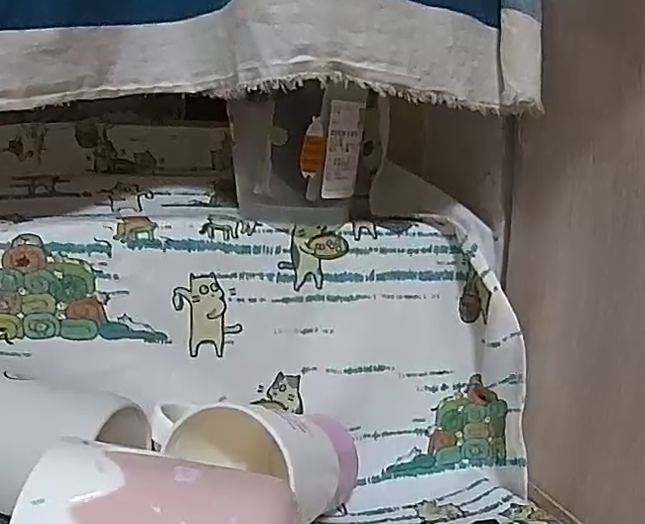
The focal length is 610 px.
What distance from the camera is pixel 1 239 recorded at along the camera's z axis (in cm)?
31.7

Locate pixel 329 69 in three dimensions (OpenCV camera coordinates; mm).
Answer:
(6, -96, 297)

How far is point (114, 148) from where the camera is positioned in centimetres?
48.2

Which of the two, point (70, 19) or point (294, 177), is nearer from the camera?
point (70, 19)

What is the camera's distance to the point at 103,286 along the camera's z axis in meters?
0.341

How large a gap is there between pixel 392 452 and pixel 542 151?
8.90 inches

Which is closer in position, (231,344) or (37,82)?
(37,82)

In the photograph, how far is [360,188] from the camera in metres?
0.412

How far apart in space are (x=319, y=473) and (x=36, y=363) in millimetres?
178

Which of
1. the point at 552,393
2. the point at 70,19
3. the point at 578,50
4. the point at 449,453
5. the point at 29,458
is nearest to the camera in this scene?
the point at 29,458

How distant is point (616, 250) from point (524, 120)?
0.116m

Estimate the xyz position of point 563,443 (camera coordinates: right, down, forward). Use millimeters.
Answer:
(156, 107, 353)

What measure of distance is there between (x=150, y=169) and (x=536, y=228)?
0.300 meters

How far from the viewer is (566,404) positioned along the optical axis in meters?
0.356

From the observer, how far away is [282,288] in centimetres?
38.0

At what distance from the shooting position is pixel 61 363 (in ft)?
1.095

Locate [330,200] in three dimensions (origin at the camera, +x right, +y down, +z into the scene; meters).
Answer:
(0.006, -0.037, 0.375)

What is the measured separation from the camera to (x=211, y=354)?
367 mm

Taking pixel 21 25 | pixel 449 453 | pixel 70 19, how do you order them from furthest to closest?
1. pixel 449 453
2. pixel 70 19
3. pixel 21 25

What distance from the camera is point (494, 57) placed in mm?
352

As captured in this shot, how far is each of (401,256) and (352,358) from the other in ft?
0.245

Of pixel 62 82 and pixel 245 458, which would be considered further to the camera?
pixel 62 82

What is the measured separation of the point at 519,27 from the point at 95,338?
31.9 centimetres
